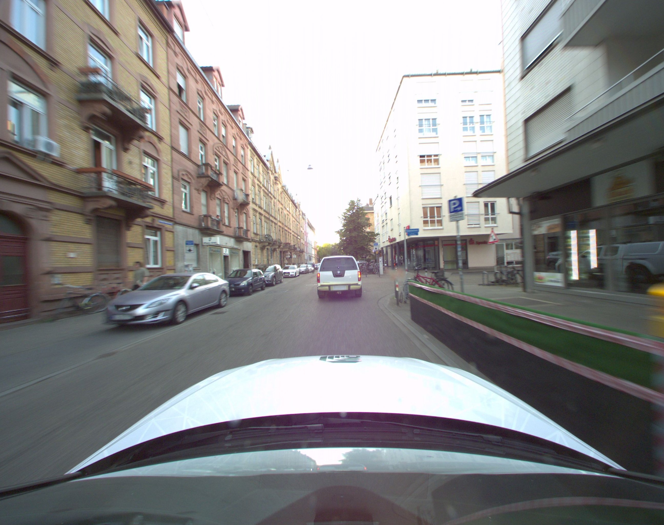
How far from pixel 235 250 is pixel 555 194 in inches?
886

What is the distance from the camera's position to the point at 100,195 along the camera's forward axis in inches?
366

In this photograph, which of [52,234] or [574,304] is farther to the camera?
[52,234]

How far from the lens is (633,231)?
8.90 metres

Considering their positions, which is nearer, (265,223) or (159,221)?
(159,221)

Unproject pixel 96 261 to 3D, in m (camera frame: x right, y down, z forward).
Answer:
(-9.42, 0.03, 9.74)

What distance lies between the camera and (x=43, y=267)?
7955mm

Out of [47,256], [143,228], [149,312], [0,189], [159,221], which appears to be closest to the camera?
[149,312]

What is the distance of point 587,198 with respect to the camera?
22.3 feet

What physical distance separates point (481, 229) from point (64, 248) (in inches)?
1044

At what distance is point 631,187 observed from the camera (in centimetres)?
582

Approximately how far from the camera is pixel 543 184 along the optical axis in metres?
7.68

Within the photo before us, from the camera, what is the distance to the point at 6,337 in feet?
20.3

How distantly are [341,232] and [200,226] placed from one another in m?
32.0

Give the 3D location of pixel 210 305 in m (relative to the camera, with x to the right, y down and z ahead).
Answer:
(-4.56, 1.60, 9.00)

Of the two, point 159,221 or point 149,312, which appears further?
point 159,221

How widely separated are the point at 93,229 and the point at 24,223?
6.44ft

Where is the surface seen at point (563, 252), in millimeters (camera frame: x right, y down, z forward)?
(7007, -260, 7677)

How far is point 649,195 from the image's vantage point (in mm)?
5491

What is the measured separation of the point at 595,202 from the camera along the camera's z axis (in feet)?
21.7

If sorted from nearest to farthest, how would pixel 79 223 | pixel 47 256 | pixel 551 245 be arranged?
pixel 47 256, pixel 79 223, pixel 551 245

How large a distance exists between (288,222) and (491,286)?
44.6 m

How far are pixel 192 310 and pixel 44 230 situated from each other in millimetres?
5467
